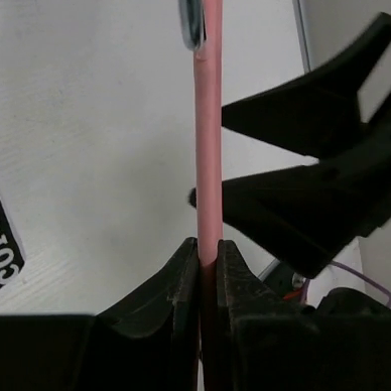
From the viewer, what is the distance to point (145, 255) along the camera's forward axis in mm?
338

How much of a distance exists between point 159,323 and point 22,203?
0.22 meters

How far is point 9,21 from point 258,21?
0.904ft

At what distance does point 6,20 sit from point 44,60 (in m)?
0.03

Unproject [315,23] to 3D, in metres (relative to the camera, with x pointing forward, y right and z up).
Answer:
(0.554, 0.171, 0.246)

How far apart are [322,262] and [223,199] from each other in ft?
0.20

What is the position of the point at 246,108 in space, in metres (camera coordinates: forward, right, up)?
(0.258, 0.034, 0.057)

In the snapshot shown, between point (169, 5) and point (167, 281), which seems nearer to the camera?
point (167, 281)

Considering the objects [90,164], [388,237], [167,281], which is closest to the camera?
[167,281]

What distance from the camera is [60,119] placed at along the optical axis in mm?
278

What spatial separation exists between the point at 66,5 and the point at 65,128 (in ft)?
0.27

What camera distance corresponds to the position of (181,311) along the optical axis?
80 millimetres

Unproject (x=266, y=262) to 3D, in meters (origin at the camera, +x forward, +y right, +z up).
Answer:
(0.476, 0.087, -0.082)

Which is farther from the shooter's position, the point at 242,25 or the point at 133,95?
the point at 242,25

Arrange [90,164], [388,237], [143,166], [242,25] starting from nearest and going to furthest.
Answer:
[90,164], [143,166], [242,25], [388,237]

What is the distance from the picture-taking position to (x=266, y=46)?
45.2 cm

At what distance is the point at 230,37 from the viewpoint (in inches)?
15.88

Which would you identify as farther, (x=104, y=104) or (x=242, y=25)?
(x=242, y=25)

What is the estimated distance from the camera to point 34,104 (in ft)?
0.87

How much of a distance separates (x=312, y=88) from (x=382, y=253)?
1.753ft

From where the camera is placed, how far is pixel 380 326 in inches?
1.25

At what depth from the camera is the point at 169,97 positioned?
34.8 cm

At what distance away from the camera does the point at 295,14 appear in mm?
501
